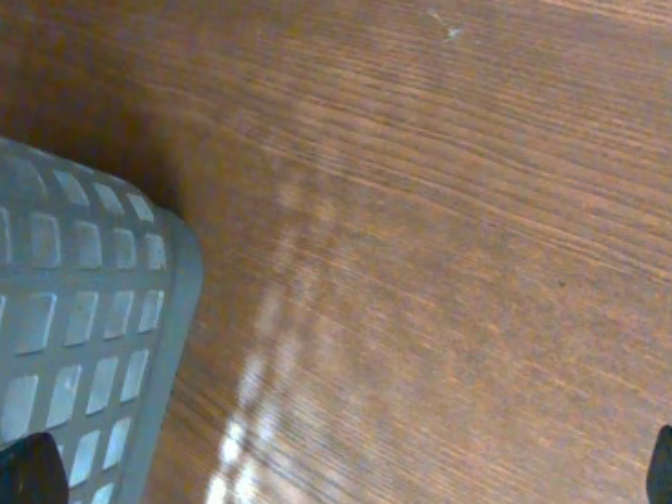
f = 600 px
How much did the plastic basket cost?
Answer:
The photo can't show what the basket cost, so I can't tell.
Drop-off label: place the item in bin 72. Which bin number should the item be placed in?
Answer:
Bin 72.
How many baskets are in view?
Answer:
There is one basket in view.
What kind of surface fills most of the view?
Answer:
It is a brown surface with a visible wood grain.
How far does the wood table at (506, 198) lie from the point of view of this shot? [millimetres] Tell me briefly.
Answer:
Depth: 276 mm.
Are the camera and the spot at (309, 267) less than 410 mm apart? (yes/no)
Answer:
Yes.
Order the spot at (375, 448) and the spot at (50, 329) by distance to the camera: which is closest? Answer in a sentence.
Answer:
The spot at (50, 329) is closer to the camera.
